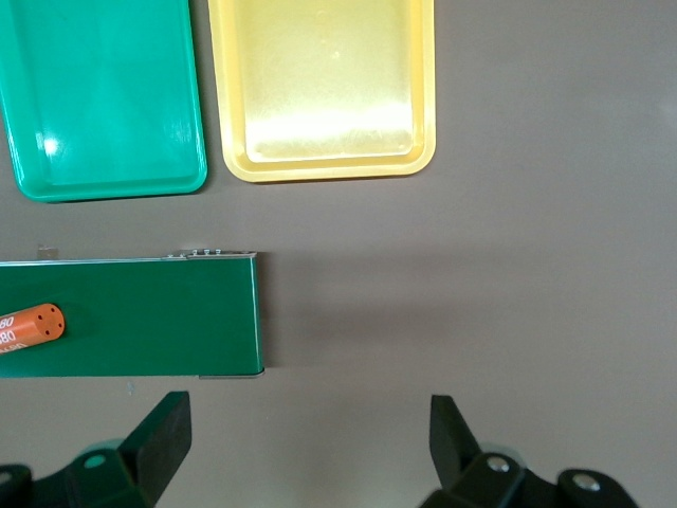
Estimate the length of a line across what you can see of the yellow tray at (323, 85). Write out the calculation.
Physical size ≈ 26.9 cm
Edge pixels: (217, 91), (435, 88)
Size in the image = √((435 - 217)² + (91 - 88)²) = 218 px
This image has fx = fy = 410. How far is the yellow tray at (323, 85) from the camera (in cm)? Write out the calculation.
Depth = focal length × physical size / size in the image = 410 × 26.9 / 218 = 50.6 cm
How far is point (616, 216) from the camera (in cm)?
53.4
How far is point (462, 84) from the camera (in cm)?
51.1
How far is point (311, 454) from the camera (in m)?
0.609
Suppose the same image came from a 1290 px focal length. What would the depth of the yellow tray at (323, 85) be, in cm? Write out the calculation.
Depth = focal length × physical size / size in the image = 1290 × 26.9 / 218 = 159.2 cm
